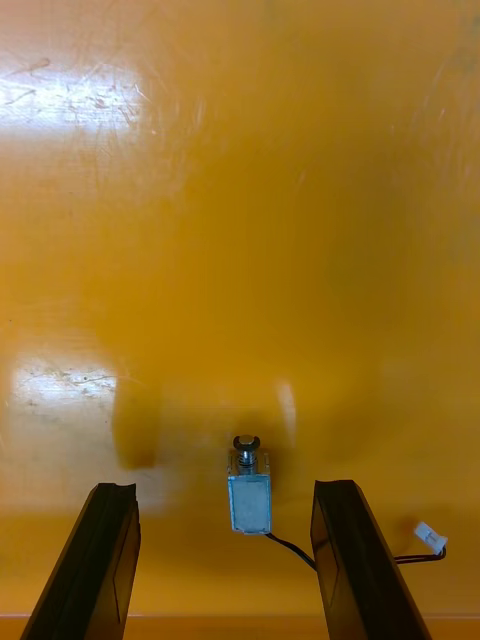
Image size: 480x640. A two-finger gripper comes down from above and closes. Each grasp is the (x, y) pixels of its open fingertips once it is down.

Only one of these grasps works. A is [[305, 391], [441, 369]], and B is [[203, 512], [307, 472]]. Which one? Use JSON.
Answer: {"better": "B", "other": "misses"}

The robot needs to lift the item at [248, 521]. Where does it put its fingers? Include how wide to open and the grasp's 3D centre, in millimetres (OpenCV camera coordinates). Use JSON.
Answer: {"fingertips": [[188, 479], [310, 474]], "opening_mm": 34, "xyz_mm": [5, 47, 110]}

